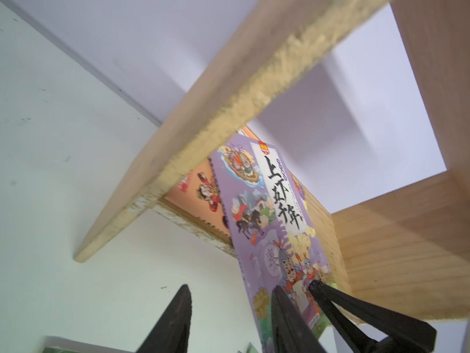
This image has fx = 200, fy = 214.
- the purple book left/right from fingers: 5 cm to the right.
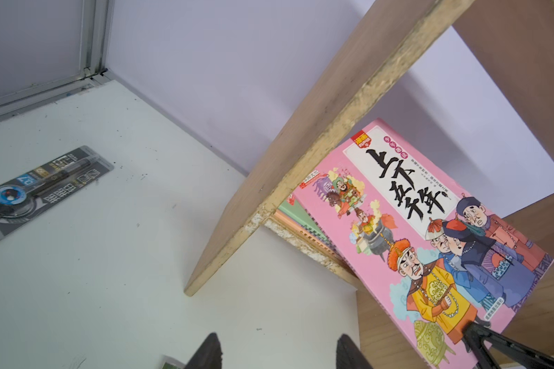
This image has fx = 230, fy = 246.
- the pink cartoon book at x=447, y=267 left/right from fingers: 18 cm to the right.
